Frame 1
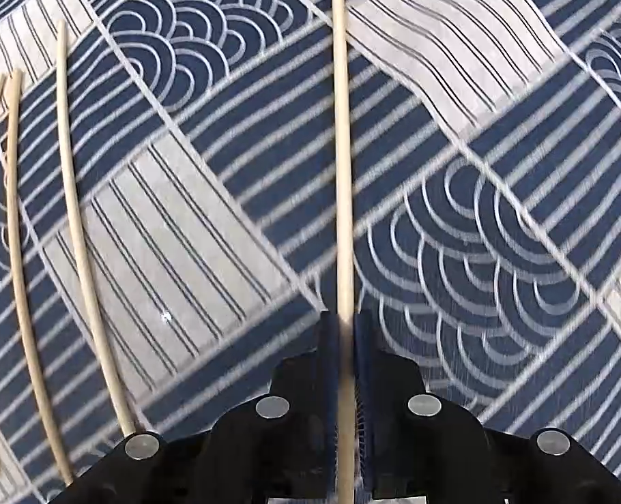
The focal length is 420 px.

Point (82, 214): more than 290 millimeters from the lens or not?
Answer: No
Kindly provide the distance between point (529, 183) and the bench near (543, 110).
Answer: Somewhere around 31 millimeters.
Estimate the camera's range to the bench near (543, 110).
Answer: I'd estimate 132 millimeters.
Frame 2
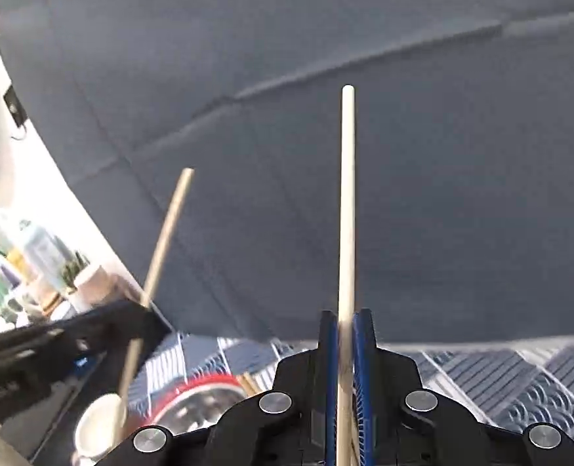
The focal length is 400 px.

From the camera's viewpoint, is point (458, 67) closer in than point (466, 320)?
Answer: Yes
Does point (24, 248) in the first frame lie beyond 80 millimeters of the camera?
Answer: Yes
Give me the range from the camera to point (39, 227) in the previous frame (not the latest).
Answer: The depth is 144 millimeters.
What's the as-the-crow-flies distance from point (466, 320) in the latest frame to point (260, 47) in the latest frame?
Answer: It comes to 313 millimeters.
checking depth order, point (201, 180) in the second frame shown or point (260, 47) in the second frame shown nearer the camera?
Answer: Going with point (260, 47) in the second frame shown.
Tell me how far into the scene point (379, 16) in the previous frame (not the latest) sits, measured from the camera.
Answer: Around 144 millimeters.
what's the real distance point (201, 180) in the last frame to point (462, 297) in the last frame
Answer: Looks like 278 millimeters.
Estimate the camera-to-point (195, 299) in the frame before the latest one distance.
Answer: It's about 134 millimeters away.
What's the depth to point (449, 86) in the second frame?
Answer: Close to 235 millimeters.
